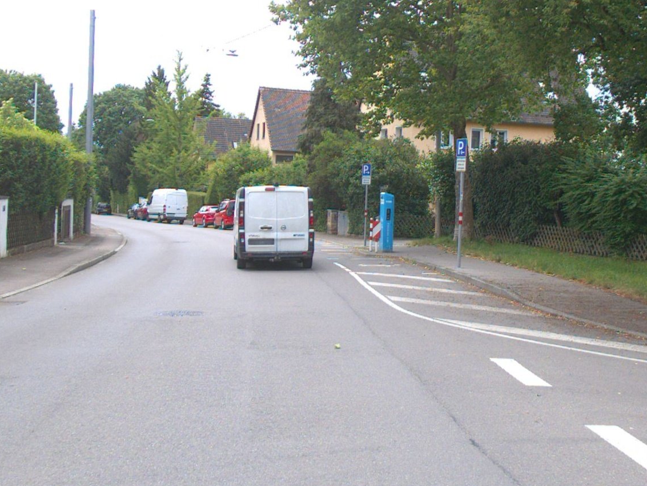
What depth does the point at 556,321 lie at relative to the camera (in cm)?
1325

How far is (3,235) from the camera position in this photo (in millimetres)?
22055

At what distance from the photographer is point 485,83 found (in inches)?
1178

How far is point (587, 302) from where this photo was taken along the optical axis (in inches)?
591

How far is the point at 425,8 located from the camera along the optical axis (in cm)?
2934

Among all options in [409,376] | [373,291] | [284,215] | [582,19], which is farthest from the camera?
[284,215]

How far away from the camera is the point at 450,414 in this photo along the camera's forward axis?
275 inches

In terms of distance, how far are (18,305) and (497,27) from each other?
347 inches

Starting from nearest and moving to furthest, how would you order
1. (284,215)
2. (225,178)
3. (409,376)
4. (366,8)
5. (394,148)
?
1. (409,376)
2. (284,215)
3. (366,8)
4. (394,148)
5. (225,178)

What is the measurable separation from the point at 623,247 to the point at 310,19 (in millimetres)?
13936

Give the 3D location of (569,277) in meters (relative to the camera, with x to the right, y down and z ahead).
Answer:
(5.18, 0.70, 19.38)

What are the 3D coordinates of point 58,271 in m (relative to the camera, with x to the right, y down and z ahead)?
(-5.80, 0.58, 20.41)

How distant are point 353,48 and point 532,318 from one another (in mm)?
16625

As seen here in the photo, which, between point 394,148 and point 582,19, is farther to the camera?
point 394,148

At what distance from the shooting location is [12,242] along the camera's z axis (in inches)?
907

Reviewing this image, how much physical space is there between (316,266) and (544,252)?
6.64 meters

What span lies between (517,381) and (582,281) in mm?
10901

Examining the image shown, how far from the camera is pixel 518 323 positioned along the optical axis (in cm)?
1286

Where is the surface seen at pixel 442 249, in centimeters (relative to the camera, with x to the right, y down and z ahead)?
(383, 18, 2958)

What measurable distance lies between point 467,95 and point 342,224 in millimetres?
18288

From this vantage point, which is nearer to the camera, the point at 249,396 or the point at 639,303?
the point at 249,396

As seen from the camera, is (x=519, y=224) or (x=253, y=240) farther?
(x=519, y=224)

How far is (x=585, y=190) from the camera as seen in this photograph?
2760 cm
